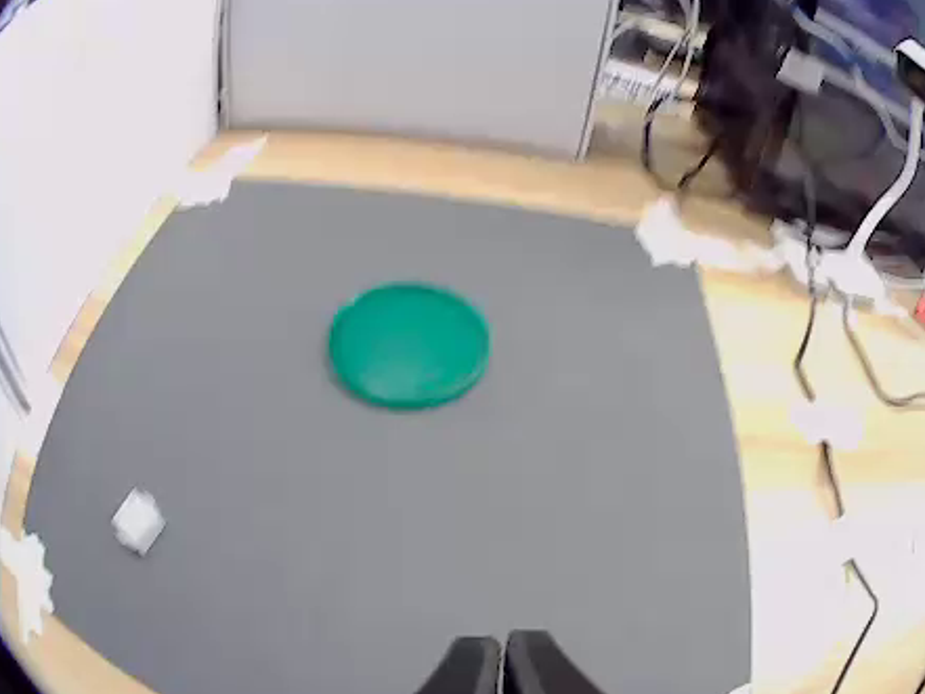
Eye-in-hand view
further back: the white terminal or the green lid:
the green lid
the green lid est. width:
0.086 m
